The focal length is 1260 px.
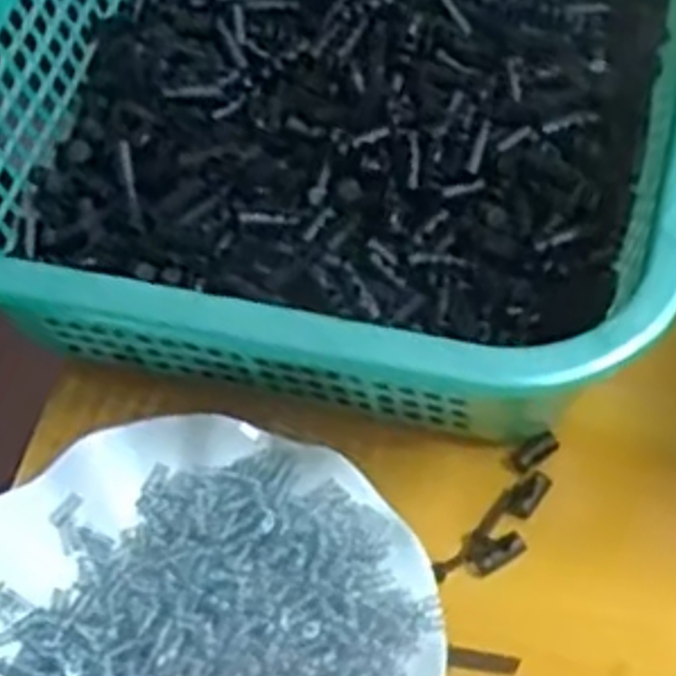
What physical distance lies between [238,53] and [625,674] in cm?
30.2

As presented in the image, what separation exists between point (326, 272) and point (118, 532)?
0.410 ft

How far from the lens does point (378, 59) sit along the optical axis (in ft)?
1.75

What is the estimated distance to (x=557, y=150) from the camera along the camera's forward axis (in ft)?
1.66

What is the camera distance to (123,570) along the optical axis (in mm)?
463

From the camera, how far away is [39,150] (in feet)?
1.81

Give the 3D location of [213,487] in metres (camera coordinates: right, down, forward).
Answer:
(-0.046, 0.056, 0.468)

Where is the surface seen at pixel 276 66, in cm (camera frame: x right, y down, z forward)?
(-2.5, -11.4, 54.4)

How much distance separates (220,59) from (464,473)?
20.4 cm

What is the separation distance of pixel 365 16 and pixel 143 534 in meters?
0.24

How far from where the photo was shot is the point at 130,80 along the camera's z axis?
0.55m

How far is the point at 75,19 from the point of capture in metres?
0.57

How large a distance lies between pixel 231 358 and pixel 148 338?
0.108ft

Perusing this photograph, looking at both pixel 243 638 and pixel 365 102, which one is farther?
pixel 365 102

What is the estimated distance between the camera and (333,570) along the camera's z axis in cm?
44.5

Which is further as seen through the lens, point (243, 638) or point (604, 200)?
point (604, 200)

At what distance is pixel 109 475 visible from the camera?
1.569 ft

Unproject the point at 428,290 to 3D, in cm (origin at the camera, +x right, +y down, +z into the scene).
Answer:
(3.4, -1.8, 47.8)

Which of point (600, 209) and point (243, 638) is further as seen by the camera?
point (600, 209)

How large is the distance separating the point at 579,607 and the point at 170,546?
151mm

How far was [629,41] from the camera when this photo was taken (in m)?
0.55
